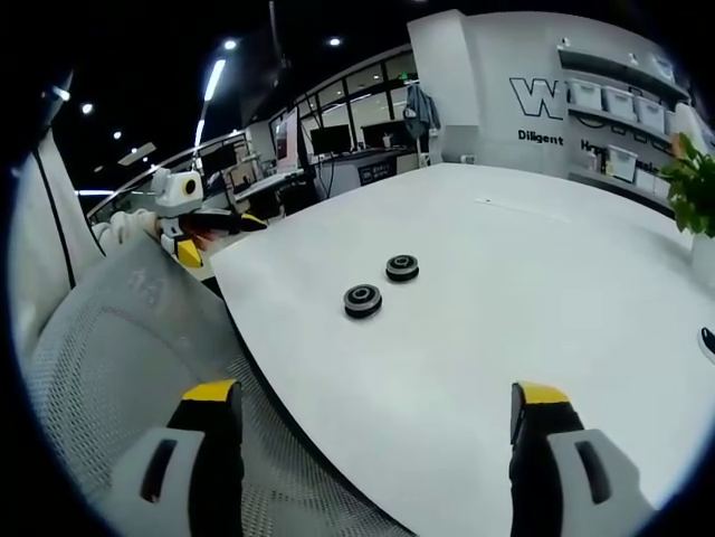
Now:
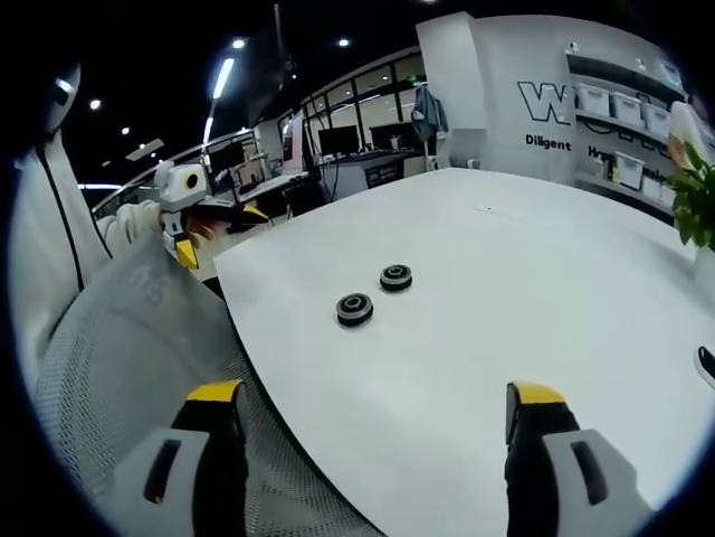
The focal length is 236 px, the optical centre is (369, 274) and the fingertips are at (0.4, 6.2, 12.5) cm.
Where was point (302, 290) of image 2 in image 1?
[304, 284]
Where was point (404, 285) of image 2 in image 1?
[411, 276]
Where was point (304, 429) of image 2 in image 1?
[314, 426]
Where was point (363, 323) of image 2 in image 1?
[371, 314]
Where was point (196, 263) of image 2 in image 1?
[200, 262]
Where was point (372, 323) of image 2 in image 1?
[380, 315]
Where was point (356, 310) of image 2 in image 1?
[365, 301]
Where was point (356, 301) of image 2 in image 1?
[364, 292]
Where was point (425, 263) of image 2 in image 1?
[429, 254]
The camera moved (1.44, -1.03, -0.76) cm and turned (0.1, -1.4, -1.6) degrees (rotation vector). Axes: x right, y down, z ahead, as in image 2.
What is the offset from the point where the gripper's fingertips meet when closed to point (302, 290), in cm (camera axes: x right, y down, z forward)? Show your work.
In image 1: (304, 284)
Lens distortion: small
Corrected for the turn = (304, 284) rotated by (-0.1, 1.4, 1.6) degrees = (310, 283)
Disparity in x = 310 - 302 = 8 px, too small to triangulate
Depth ~ 34.7 cm
Right of the camera ~ -10.2 cm
Down from the camera ~ 2.4 cm
Offset = (right, down, depth) - fingertips = (-10.2, 2.4, 34.7) - (0.4, 6.2, 12.5) = (-10.6, -3.8, 22.2) cm
Between the fingers? no
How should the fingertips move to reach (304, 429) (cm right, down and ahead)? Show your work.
In image 1: (314, 426)
Lens distortion: too large to triangulate
Depth ~ 16.6 cm
Right of the camera ~ -5.6 cm
Down from the camera ~ 13.3 cm
Offset = (right, down, depth) - fingertips = (-5.6, 13.3, 16.6) - (0.4, 6.2, 12.5) = (-6.0, 7.1, 4.1) cm
Between the fingers? no
